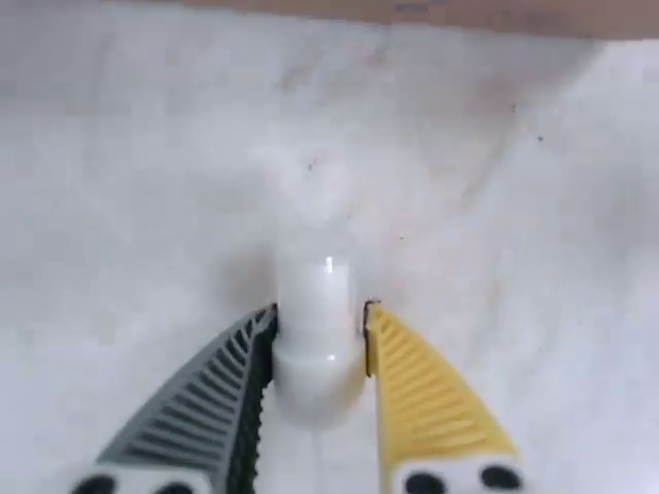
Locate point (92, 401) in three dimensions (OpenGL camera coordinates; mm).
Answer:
(-76, -49, -148)

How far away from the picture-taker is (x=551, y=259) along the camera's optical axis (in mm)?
148

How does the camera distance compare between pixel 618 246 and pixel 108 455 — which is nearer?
pixel 108 455

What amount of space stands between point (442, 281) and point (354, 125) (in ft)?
0.184

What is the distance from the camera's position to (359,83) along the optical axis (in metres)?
0.129

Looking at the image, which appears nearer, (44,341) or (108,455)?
(108,455)

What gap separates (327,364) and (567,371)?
0.097 metres

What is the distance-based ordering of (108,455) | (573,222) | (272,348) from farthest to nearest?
(573,222) → (272,348) → (108,455)

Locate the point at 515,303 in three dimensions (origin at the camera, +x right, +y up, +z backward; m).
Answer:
(0.060, -0.018, -0.151)

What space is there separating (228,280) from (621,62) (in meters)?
0.131

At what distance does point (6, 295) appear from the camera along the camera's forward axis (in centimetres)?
13.7

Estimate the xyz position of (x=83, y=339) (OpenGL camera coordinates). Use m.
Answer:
(-0.075, -0.028, -0.142)

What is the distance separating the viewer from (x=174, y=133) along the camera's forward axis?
5.05 inches

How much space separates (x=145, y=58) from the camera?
0.123 meters

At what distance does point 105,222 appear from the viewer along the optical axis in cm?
13.3

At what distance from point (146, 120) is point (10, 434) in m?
0.111

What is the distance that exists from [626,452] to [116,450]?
0.176 metres

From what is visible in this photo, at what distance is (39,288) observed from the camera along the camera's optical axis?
137 millimetres

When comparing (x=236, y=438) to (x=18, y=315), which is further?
(x=18, y=315)

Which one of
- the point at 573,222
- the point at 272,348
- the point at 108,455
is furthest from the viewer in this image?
the point at 573,222

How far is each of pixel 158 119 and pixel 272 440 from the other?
0.108 metres

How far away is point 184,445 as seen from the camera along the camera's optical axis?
8.3 cm

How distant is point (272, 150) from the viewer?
13.2 centimetres
